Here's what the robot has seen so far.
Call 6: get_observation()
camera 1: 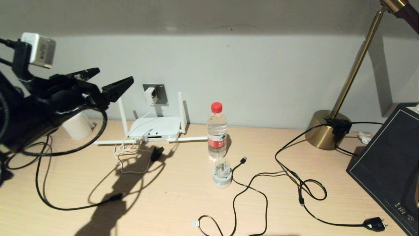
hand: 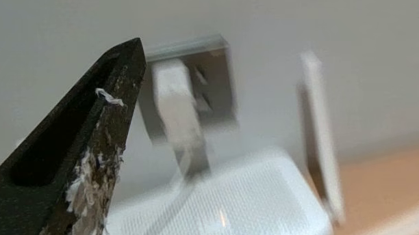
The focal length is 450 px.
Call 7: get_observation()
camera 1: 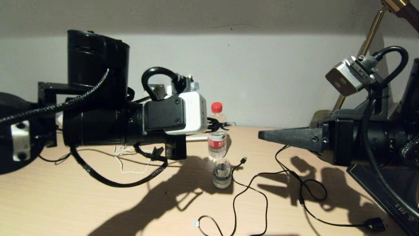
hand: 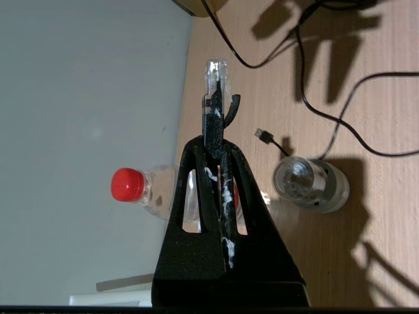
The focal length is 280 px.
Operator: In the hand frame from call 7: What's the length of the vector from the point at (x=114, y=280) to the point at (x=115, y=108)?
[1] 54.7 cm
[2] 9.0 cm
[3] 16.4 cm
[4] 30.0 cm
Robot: 4
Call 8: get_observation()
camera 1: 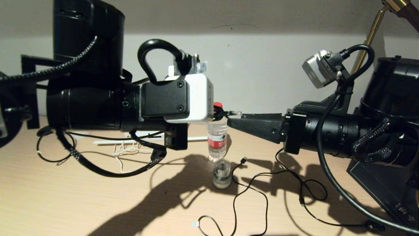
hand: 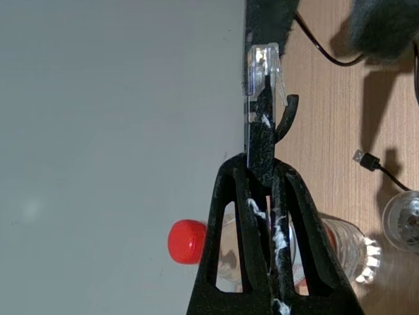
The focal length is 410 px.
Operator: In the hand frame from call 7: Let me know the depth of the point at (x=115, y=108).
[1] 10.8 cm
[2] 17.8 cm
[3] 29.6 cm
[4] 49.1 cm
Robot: 4
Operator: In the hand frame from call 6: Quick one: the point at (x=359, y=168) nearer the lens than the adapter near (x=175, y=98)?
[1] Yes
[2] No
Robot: 2
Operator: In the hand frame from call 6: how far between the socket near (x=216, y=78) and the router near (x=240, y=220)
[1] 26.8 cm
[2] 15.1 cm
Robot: 2
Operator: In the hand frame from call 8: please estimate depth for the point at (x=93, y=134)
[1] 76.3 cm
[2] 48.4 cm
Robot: 2
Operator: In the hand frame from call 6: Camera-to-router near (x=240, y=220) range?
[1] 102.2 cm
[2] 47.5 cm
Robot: 2
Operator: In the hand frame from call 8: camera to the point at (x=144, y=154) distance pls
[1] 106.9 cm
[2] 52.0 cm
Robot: 2
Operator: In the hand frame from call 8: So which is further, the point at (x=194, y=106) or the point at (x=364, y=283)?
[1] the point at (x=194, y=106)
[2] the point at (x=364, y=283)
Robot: 1
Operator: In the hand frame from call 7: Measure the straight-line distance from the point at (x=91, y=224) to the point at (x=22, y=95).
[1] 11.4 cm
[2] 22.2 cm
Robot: 2
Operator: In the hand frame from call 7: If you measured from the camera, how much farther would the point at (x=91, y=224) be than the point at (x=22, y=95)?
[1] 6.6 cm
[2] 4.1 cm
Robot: 1
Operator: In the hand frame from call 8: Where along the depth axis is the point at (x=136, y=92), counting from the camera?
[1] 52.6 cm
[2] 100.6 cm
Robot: 1
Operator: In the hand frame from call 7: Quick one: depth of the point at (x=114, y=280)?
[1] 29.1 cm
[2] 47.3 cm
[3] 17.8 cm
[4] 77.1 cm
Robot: 2
